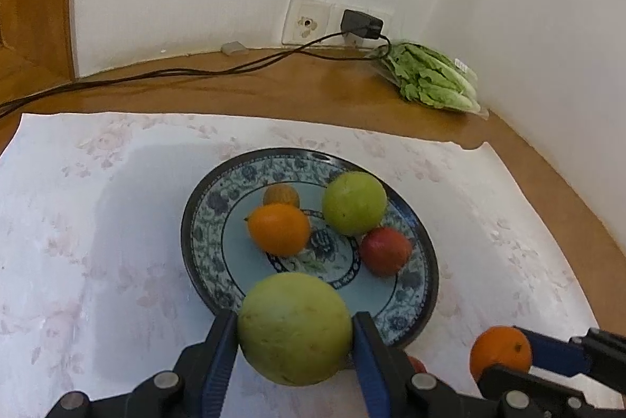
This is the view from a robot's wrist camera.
A horizontal line sweeps up the photo from the bottom edge. Which of the wall socket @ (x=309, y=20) or the big green fruit @ (x=294, y=323) does it touch first?
the big green fruit

Sweeping upward from the bottom border of the picture, would the big green fruit @ (x=294, y=323) be reached before the wall socket?
yes

